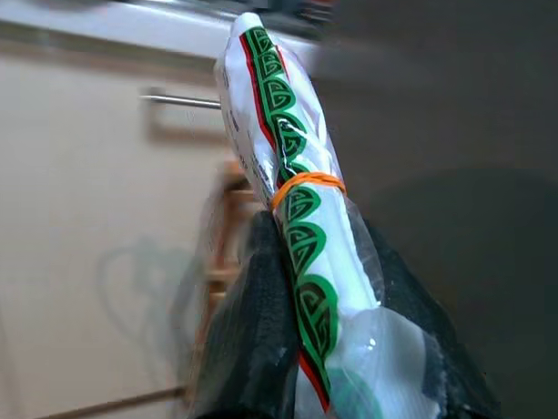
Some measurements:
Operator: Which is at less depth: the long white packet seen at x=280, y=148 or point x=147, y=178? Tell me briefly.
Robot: The long white packet seen at x=280, y=148, by the look of it.
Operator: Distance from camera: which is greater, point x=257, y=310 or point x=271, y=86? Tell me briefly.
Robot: Point x=271, y=86, I'd say.
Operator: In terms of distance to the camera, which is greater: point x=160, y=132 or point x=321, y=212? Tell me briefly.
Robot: The farther one is point x=160, y=132.
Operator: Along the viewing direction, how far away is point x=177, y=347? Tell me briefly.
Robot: Somewhere near 0.689 metres.
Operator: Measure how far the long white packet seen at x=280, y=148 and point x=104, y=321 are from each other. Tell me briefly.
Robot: My estimate is 0.604 metres.
